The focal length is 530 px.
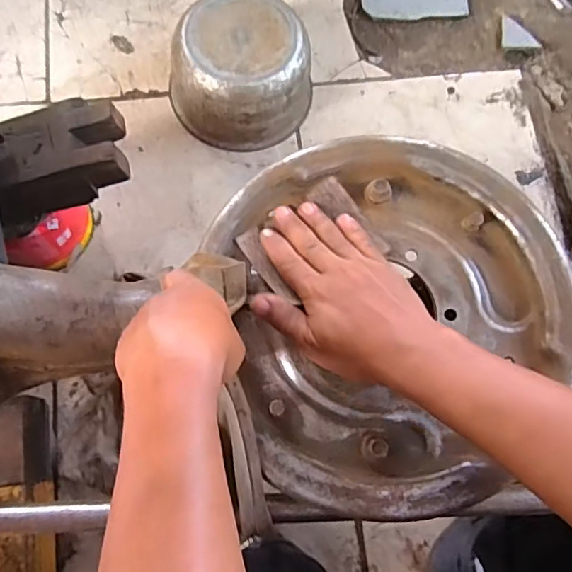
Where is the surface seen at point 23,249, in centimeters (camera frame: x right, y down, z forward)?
(-34.9, -4.8, 68.6)

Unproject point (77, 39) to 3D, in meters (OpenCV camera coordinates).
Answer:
(-0.355, -0.416, 0.896)

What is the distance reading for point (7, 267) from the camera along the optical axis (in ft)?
1.40

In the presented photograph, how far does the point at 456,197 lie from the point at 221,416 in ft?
0.86

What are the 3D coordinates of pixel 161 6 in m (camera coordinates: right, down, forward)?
(-0.219, -0.484, 0.927)

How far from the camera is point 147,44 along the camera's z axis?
906 mm

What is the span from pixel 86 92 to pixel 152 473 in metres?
0.79

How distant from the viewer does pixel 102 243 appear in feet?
2.62

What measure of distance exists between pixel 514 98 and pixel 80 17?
29.56 inches

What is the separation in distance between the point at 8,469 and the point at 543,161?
0.88 metres

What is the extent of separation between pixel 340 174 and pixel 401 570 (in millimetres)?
537

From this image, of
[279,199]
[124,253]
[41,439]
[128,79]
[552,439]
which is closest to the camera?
[552,439]

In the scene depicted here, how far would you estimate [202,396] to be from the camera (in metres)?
0.28

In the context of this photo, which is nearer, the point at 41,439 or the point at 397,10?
the point at 41,439

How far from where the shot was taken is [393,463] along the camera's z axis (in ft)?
1.32

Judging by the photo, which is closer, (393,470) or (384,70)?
(393,470)

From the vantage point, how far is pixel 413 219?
0.45 m

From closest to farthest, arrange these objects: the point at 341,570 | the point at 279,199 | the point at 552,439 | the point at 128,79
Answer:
the point at 552,439
the point at 279,199
the point at 341,570
the point at 128,79

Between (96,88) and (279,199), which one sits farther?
(96,88)

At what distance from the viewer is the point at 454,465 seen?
39.3 cm

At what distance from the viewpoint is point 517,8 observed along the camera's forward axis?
98.5 cm

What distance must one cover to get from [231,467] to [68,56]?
31.27 inches

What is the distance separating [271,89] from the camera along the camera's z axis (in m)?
0.77
